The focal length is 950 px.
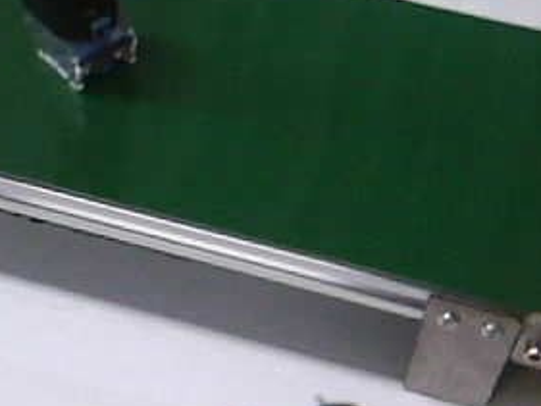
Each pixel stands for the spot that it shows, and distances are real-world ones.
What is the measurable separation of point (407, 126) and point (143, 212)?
11.1 centimetres

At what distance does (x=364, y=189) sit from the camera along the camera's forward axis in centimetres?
35.7

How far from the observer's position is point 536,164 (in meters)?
0.368

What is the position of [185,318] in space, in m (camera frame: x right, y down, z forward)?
(-0.036, 0.049, 0.400)

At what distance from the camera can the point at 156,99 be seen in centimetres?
38.1

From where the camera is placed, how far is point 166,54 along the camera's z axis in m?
0.396

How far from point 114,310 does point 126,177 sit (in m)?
0.073

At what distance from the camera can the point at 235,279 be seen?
414 millimetres

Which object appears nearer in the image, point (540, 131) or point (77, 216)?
point (77, 216)

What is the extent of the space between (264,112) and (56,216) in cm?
9.1

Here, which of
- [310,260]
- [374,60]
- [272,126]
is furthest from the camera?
[374,60]

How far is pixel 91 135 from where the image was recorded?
0.367 meters

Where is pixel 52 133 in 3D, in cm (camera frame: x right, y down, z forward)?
(-8.4, -2.7, 36.7)

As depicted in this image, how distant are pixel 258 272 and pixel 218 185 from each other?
1.44 inches

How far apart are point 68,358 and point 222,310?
6.7cm

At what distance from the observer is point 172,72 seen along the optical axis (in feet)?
1.281

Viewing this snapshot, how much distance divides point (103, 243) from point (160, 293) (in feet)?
0.122

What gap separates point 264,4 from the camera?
418 mm

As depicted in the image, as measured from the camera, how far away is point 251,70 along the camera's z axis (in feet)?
1.290

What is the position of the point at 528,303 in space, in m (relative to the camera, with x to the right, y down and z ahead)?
(0.090, 0.035, 0.328)

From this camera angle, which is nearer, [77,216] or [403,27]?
[77,216]

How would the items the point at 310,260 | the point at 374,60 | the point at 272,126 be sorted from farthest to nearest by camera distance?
the point at 374,60 → the point at 272,126 → the point at 310,260

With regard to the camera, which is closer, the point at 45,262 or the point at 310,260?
the point at 310,260
